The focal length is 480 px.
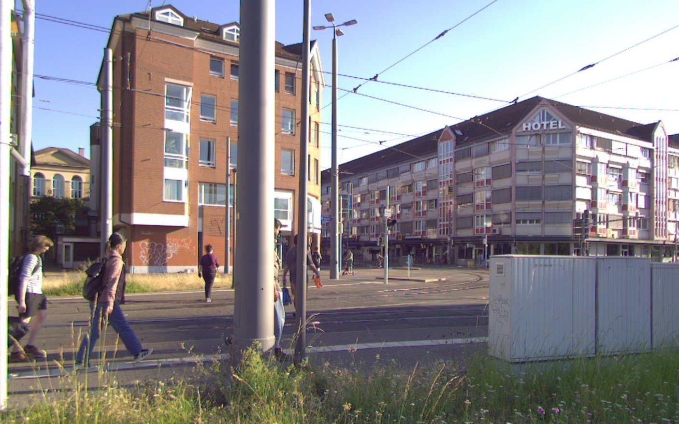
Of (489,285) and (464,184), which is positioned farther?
(464,184)

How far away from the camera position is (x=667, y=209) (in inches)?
2777

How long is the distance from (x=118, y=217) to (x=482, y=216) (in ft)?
152

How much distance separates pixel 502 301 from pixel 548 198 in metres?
58.0

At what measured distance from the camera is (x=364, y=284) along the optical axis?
19.1 meters

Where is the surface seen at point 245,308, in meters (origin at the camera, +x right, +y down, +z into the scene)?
(-0.86, 0.86, 4.28)

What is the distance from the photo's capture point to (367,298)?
13814 millimetres

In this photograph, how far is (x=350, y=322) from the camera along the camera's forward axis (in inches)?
360

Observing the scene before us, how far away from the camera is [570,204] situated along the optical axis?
5764 centimetres

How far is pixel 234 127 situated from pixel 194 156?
32.6 metres

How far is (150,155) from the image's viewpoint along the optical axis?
3260 cm

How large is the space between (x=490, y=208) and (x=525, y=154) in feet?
25.2

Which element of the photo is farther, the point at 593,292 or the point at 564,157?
the point at 564,157

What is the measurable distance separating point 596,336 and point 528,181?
57482 millimetres

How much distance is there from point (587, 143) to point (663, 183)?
1915 cm

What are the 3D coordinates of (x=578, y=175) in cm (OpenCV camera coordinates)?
(2885, -413, 5963)

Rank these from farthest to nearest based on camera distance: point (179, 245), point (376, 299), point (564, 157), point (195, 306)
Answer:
point (564, 157) → point (179, 245) → point (376, 299) → point (195, 306)

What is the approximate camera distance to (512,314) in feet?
16.5

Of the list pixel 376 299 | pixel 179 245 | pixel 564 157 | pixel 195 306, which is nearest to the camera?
pixel 195 306

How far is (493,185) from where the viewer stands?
62.3 m

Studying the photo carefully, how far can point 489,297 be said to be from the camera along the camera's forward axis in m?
5.23

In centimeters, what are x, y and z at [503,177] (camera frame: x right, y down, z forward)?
(2051, -409, 6124)

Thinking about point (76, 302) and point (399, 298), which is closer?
point (76, 302)
